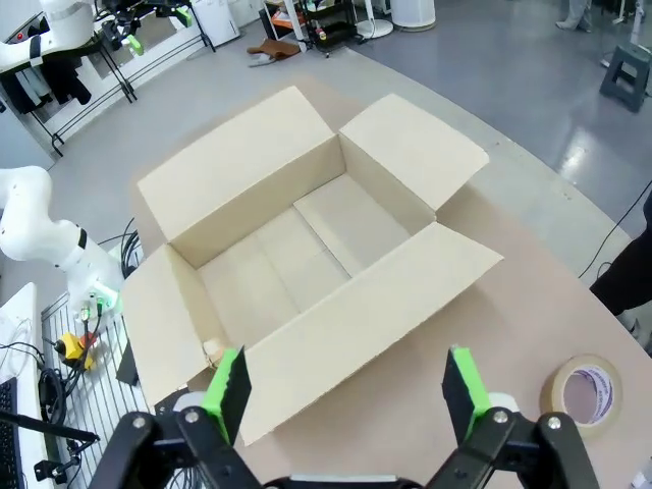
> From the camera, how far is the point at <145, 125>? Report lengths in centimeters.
around 279.8 centimeters
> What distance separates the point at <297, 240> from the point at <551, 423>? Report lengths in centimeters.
around 56.6 centimeters
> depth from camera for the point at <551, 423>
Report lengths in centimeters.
around 8.3 centimeters
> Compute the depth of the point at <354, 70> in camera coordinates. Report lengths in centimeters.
around 248.4 centimeters
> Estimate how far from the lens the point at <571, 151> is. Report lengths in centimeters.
around 167.9 centimeters
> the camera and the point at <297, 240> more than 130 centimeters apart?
no
